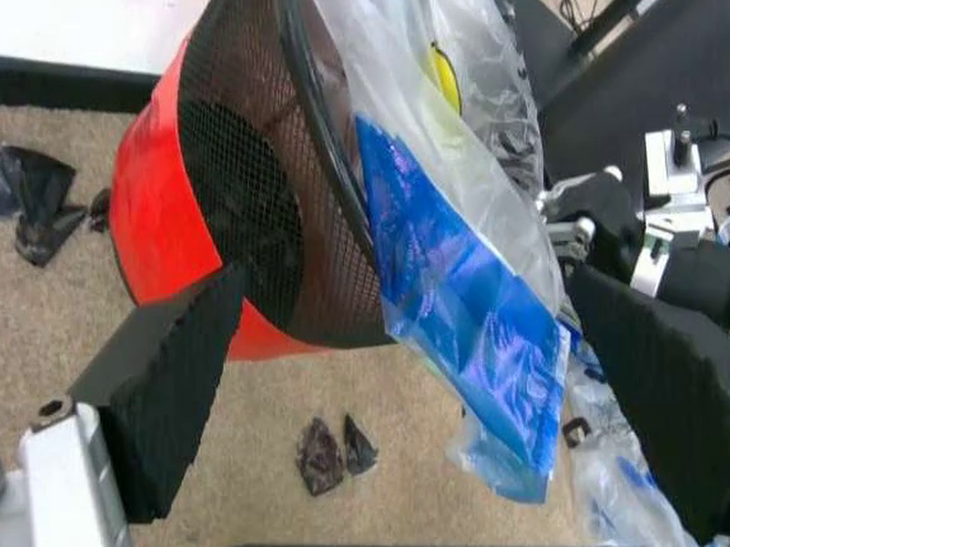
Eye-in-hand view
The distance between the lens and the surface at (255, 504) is 46.5 cm.
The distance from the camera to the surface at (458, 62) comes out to 29.0 cm.
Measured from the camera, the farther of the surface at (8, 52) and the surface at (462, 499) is the surface at (462, 499).
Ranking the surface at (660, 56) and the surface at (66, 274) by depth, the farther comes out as the surface at (660, 56).
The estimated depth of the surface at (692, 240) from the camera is 22.1 cm.
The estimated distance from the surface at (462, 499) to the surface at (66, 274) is 56.5 cm.
